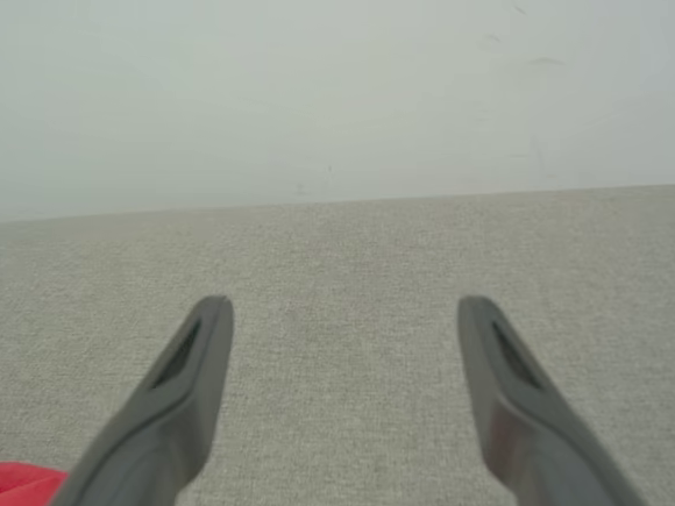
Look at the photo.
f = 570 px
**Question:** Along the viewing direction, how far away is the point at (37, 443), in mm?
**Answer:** 283 mm

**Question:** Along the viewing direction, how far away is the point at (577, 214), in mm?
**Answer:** 435 mm

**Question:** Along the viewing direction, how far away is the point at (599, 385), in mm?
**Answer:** 279 mm

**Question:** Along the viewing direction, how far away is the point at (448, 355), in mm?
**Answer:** 307 mm

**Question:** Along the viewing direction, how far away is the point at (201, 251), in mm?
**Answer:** 444 mm

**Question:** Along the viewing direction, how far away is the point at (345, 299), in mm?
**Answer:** 362 mm

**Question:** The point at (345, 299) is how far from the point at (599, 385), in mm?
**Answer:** 155 mm

